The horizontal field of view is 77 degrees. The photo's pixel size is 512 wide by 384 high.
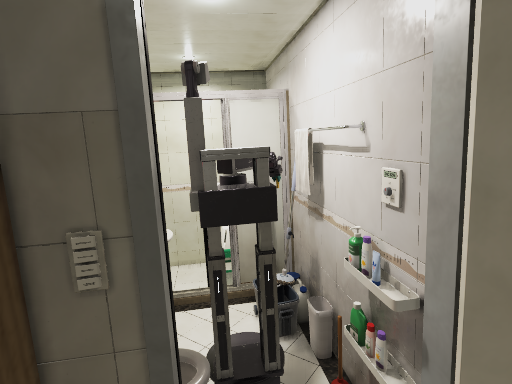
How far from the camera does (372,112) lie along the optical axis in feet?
4.620

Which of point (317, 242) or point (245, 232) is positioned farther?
point (245, 232)

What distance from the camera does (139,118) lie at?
0.736 meters

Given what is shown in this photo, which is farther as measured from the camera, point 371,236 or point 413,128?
point 371,236

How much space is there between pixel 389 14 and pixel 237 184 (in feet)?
3.124

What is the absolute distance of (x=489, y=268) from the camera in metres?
0.866

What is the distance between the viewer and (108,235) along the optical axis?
775mm

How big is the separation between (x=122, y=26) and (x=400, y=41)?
96.4 cm

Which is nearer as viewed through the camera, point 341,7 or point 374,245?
point 374,245

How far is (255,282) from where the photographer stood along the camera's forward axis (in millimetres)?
2625

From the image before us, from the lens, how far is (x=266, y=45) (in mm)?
2635

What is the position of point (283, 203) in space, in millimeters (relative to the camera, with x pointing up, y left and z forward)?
(-102, -245, 2872)

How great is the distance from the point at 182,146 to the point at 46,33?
291.1 cm

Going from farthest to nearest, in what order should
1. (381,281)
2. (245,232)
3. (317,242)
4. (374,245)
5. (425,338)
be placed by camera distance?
(245,232)
(317,242)
(374,245)
(381,281)
(425,338)

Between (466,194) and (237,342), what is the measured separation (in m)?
1.517

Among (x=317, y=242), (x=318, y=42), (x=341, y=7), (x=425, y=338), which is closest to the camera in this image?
(x=425, y=338)

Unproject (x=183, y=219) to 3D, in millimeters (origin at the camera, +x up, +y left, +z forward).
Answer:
(-315, 831, 3700)

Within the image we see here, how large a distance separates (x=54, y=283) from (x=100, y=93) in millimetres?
462

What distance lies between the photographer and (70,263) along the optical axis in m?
0.764

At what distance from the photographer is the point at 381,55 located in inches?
51.41

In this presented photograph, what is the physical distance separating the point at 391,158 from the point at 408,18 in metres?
0.499

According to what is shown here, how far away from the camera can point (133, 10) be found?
0.700 meters

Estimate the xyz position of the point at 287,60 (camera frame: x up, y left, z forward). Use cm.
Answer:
(109.1, -26.1, 268.0)
